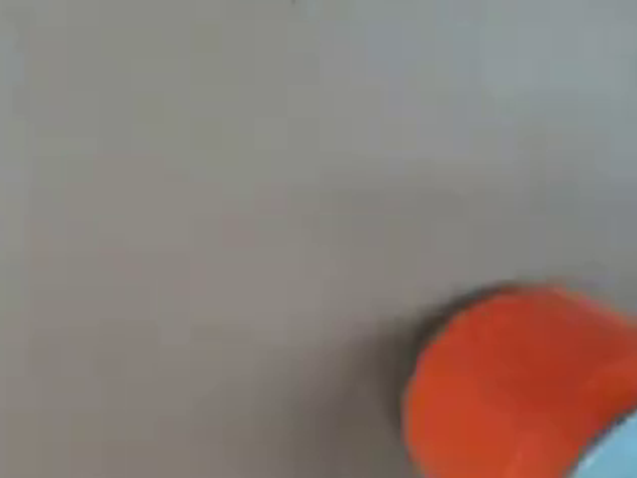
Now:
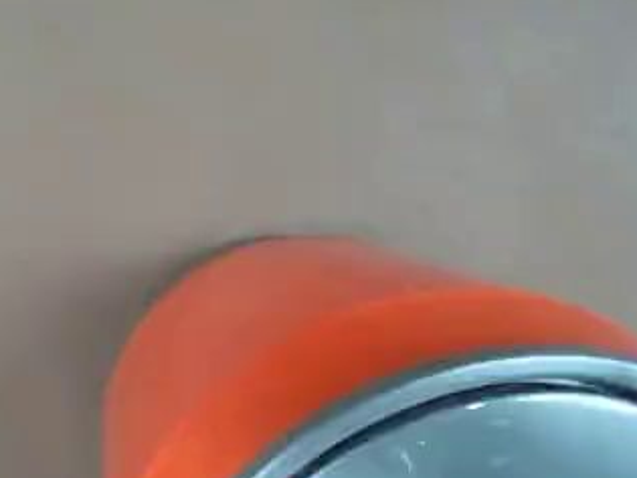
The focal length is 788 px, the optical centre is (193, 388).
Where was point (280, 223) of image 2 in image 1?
[490, 280]
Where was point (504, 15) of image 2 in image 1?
[614, 137]
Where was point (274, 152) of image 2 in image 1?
[484, 241]
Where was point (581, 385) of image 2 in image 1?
out of view
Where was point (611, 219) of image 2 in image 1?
out of view
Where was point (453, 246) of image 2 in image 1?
[594, 275]
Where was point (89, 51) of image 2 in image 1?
[375, 204]
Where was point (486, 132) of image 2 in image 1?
[609, 206]
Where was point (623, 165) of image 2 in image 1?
out of view
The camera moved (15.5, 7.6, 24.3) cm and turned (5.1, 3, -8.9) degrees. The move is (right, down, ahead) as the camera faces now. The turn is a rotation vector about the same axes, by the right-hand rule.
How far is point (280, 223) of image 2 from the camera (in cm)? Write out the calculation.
Same point in image 1: (490, 280)
Lens distortion: small
With the camera's turn undone = (490, 280) rotated by (-5.1, -3, 8.9) degrees = (450, 395)
Parallax in y = 395 - 223 = 172 px
Pixels from centre = 395 - 388 = 7 px
Depth = (focal length · move down - pixels from centre · move ahead) / parallax = (788 · 7.6 - 7 · 24.3) / 172 = (5988.8 - 170.1) / 172 = 5818.7 / 172 = 33.8 cm
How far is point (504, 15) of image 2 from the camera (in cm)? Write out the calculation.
Same point in image 1: (614, 137)
Lens distortion: small
With the camera's turn undone = (614, 137) rotated by (-5.1, -3, 8.9) degrees = (581, 279)
Parallax in y = 279 - 15 = 264 px
Pixels from centre = 279 - 388 = -109 px
Depth = (focal length · move down - pixels from centre · move ahead) / parallax = (788 · 7.6 - (-109) · 24.3) / 264 = (5988.8 - (-2648.7)) / 264 = 8637.5 / 264 = 32.7 cm
